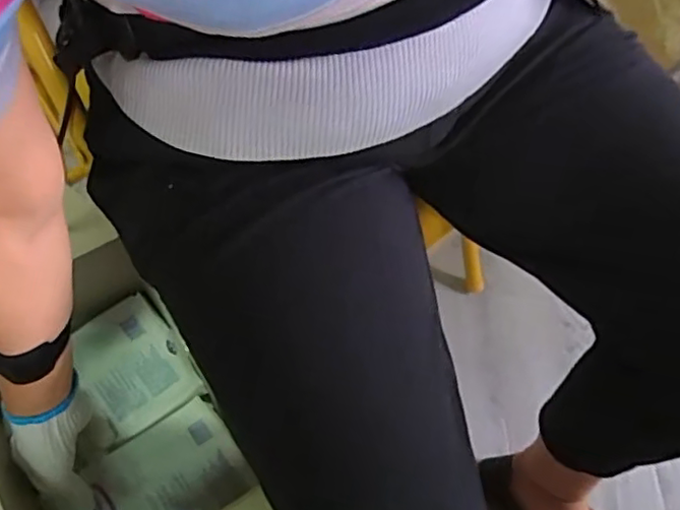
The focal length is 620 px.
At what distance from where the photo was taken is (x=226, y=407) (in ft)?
1.342

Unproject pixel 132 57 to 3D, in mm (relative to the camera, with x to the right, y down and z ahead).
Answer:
(-138, -129, 400)

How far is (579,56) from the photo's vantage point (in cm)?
50.1

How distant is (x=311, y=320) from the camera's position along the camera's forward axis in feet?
1.338

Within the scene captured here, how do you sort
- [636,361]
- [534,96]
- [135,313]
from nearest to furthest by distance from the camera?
[534,96], [636,361], [135,313]

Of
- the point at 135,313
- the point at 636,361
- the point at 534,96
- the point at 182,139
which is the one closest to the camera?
the point at 182,139

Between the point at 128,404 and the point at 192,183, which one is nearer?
the point at 192,183

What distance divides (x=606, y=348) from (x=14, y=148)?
513 millimetres

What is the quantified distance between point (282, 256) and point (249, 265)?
0.073ft

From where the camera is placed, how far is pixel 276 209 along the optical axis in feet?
1.341

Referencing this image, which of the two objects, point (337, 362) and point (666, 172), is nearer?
point (337, 362)

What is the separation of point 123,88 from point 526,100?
30.0 centimetres

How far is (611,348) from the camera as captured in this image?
58.7 centimetres

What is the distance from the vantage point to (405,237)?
45.3cm

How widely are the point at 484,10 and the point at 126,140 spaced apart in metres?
0.243

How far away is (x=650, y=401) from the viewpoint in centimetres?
56.6

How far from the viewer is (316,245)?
1.360ft

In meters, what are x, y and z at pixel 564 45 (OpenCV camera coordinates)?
(0.157, -0.151, 0.499)

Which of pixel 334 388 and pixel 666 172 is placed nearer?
pixel 334 388

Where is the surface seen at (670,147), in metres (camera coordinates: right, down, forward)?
(0.239, -0.078, 0.518)

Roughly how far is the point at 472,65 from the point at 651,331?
0.940ft

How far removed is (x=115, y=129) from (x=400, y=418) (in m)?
0.276

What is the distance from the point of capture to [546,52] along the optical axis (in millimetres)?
497
